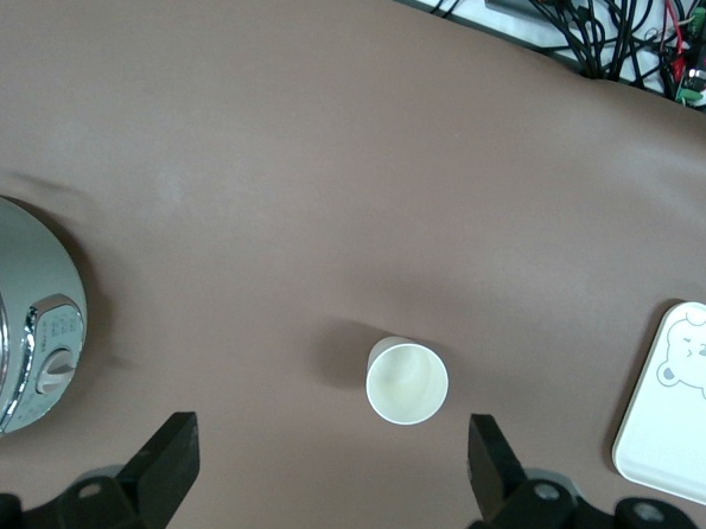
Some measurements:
Q1. Give the pixel coordinates of the silver cooker.
A1. column 20, row 320

Q2. Say whether pixel column 128, row 256 is located less than 0.3 metres from the camera that shot this. (Y/N)
A2. N

Q3. How far from the camera would you say pixel column 566, row 448 is?
A3. 0.530 metres

Q4. Say the depth of the cream tray near column 686, row 432.
A4. 0.536 metres

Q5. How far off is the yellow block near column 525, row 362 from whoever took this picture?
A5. I can't answer that: there isn't a yellow block in the photo.

